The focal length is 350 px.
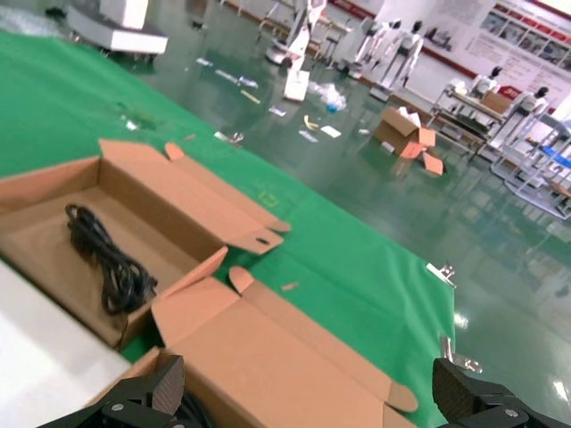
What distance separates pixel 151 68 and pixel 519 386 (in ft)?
11.953

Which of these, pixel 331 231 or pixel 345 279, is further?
pixel 331 231

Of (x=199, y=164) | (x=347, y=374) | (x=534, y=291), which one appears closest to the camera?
(x=347, y=374)

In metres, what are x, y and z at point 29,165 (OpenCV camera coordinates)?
(-0.382, -0.076, 0.513)

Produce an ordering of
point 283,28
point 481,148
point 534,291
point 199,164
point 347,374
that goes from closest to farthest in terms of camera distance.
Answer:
point 347,374 → point 199,164 → point 534,291 → point 481,148 → point 283,28

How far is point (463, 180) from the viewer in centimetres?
480.2

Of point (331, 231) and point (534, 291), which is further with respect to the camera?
point (534, 291)

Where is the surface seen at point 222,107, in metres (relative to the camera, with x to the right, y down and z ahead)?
(-0.595, -1.001, 3.207)

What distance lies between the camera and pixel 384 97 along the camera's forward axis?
6905 mm

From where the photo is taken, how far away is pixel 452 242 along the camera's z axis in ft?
10.267

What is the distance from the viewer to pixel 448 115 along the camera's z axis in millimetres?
6127

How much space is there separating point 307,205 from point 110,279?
0.478 meters

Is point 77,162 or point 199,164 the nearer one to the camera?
point 77,162

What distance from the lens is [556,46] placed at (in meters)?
5.380

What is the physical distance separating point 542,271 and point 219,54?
14.627 ft

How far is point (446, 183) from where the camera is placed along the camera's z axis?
175.07 inches

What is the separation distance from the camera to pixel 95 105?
2.378ft

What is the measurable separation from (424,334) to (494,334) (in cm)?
205.4

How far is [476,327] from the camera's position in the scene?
7.256 feet

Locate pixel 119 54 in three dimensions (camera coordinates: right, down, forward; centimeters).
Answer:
(-144.5, -138.8, 297.2)

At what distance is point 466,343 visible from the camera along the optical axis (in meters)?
2.036

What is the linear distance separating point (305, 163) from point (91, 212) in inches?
105.61

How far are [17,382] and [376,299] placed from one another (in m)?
0.501
